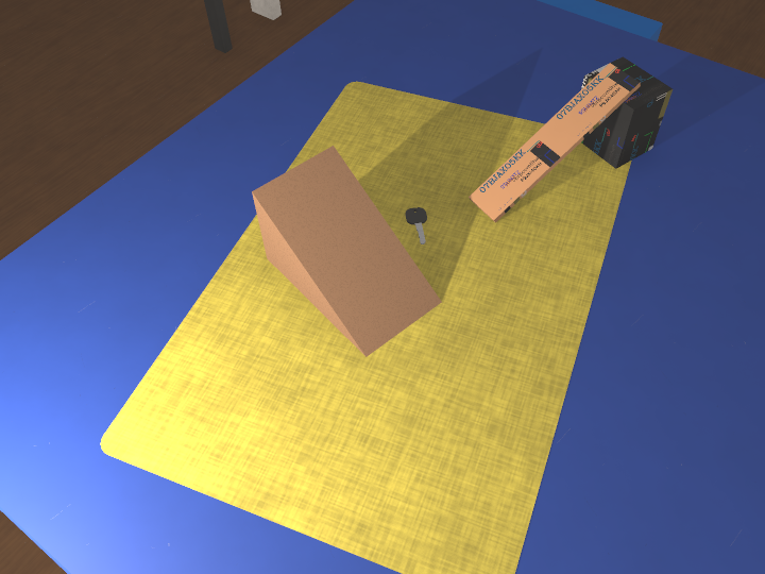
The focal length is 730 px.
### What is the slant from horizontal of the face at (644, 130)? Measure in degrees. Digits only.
90

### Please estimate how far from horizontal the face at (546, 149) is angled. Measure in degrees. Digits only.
27

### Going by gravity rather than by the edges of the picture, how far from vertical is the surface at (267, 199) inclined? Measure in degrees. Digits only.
59

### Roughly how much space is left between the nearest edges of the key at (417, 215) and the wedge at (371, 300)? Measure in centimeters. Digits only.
4

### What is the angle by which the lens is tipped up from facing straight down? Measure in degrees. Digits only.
38

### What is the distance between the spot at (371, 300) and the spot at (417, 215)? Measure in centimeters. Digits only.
16

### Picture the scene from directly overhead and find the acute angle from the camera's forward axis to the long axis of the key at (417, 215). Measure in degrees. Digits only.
6

